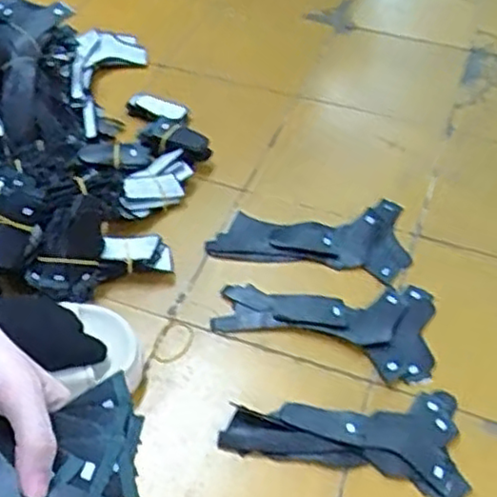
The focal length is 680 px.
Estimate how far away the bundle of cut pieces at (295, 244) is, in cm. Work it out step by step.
Edge pixels: (219, 232), (410, 263)
Actual size ≈ 20.8 cm
Apparent size = √((410 - 219)² + (263 - 232)²) = 193 px
Distance = focal length · actual size / apparent size = 680 · 20.8 / 193 = 73.3 cm
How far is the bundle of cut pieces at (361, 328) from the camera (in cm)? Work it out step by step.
Edge pixels: (209, 323), (427, 325)
Actual size ≈ 21.2 cm
Apparent size = √((427 - 209)² + (325 - 323)²) = 218 px
Distance = focal length · actual size / apparent size = 680 · 21.2 / 218 = 66.1 cm
